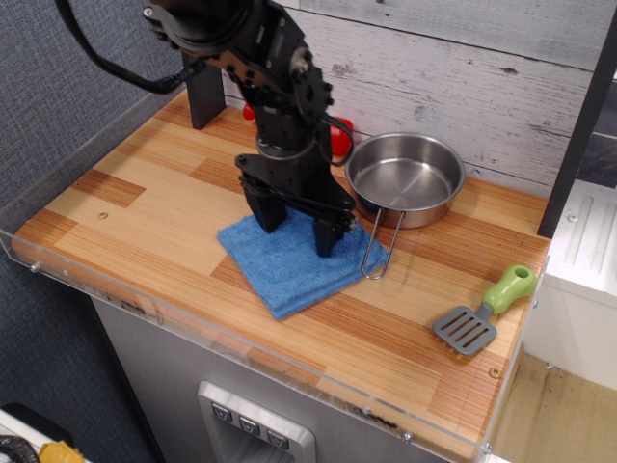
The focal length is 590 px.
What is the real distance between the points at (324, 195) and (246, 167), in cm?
6.6
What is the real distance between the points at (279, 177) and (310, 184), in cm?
2.5
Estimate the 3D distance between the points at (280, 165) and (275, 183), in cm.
2.5
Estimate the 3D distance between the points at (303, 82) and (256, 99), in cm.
4.0
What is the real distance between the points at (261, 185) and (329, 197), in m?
0.063
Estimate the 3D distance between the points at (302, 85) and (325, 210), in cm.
11.7
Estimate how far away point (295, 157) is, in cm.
38.0
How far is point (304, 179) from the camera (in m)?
0.408
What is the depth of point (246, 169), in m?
0.438
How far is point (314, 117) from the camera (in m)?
0.368
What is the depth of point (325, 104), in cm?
37.7
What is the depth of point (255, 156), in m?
0.444
